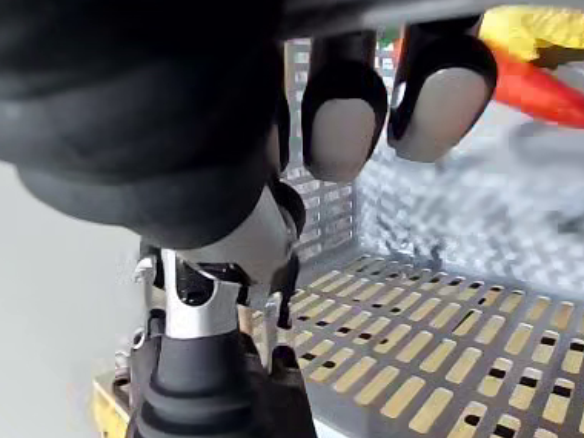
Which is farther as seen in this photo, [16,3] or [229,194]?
[229,194]

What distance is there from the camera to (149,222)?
0.241ft

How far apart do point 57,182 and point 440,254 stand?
1.332 feet

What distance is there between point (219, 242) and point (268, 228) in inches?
0.54

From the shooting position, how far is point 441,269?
1.414 feet

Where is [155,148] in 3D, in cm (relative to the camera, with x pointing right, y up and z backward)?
(-1.9, 1.0, -6.2)

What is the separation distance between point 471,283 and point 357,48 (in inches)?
13.68

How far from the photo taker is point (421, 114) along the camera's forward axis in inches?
4.21

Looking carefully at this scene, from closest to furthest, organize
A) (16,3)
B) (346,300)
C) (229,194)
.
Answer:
(16,3) → (229,194) → (346,300)

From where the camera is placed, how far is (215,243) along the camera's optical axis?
3.43 inches

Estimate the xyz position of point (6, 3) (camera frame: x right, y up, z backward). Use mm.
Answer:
(-29, 22, -43)

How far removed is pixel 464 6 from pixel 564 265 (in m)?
0.363

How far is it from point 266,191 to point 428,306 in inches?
12.42

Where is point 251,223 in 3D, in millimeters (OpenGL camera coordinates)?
(-8, -1, -91)

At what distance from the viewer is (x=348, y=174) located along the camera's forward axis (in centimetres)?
11.8

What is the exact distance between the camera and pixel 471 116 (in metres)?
0.108

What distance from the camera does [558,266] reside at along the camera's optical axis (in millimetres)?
374

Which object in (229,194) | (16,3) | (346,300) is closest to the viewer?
(16,3)

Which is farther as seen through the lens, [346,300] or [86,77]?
[346,300]

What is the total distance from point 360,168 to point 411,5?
0.190 feet

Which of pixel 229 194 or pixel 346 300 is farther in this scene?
pixel 346 300

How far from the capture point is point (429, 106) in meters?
0.105

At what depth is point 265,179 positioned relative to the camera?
0.084 m
